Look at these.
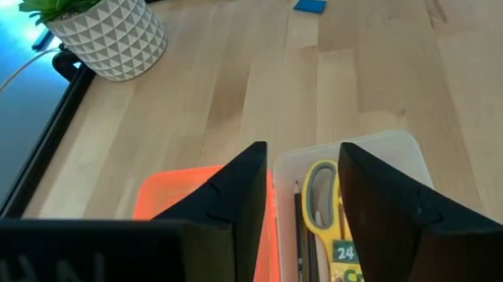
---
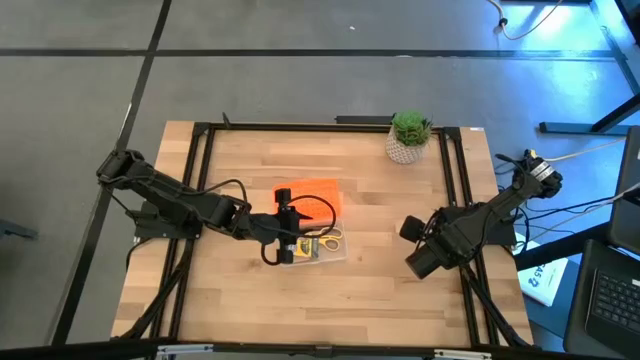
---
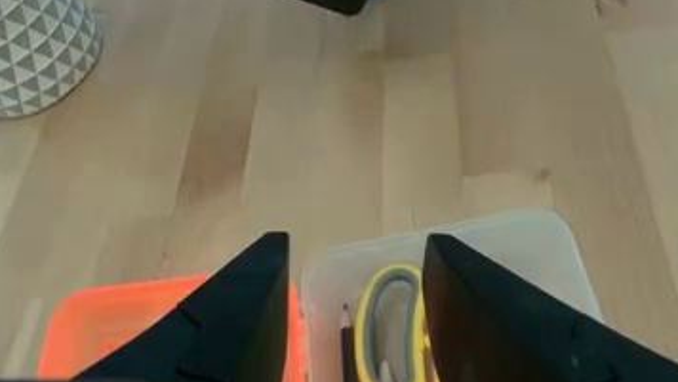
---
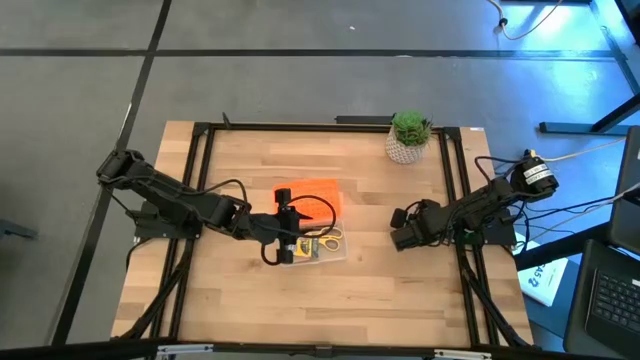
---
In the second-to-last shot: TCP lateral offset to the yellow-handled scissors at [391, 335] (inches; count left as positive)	-1.3
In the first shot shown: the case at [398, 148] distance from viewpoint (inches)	12.0
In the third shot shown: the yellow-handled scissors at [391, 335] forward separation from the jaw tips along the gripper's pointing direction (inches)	6.4
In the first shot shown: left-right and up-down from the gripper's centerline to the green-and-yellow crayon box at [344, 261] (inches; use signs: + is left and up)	-1.6, -5.4
